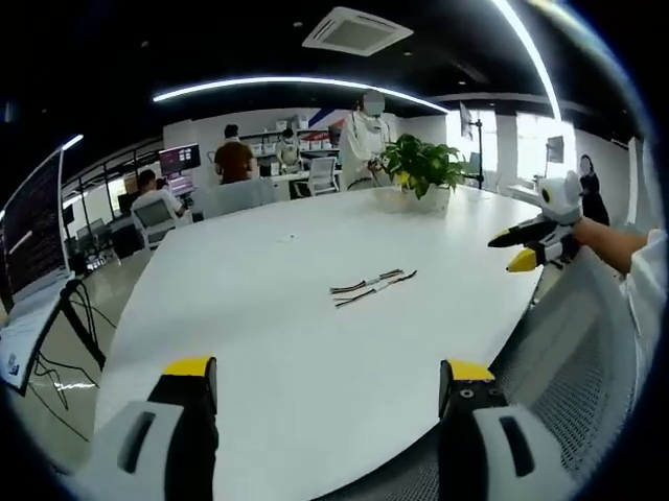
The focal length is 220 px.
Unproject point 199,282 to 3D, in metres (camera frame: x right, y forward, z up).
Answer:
(-0.313, 0.448, -0.053)

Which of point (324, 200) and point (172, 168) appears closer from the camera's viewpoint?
point (324, 200)

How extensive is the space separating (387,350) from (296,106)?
20.978 ft

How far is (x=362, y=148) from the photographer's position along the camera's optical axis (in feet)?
4.980

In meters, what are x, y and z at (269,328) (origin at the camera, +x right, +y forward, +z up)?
(-0.096, 0.314, -0.104)

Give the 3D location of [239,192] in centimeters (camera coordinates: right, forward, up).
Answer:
(-52.4, 112.9, 37.8)

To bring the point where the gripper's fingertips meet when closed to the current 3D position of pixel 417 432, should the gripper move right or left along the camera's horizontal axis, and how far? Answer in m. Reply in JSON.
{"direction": "right", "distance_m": 0.086}

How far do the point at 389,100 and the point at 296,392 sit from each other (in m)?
6.555

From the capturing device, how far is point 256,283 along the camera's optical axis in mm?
433

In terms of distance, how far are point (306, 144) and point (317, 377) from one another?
6.037 m

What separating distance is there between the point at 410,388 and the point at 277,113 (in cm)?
645.2

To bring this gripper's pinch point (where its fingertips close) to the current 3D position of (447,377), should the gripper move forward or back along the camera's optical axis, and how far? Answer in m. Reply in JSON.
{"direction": "back", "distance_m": 0.039}

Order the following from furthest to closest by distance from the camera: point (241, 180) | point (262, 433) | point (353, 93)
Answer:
point (353, 93), point (241, 180), point (262, 433)

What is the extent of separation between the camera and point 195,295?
396 mm

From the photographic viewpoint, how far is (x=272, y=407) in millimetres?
194

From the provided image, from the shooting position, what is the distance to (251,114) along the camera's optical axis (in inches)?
180.28

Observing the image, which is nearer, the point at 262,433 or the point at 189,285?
the point at 262,433

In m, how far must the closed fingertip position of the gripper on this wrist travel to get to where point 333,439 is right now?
0.128

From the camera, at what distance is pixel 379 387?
0.701 ft

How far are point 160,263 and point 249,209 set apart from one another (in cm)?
65.2

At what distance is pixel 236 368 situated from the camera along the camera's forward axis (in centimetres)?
24.2

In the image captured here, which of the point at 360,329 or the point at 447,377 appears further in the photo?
the point at 360,329

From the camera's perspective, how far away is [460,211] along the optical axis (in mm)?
869

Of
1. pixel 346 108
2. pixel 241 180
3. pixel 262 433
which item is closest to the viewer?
pixel 262 433

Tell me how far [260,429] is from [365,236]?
546 mm

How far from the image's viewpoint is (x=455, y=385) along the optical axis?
0.250 feet

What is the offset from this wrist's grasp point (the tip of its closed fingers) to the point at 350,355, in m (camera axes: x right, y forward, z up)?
(0.025, 0.137, -0.071)
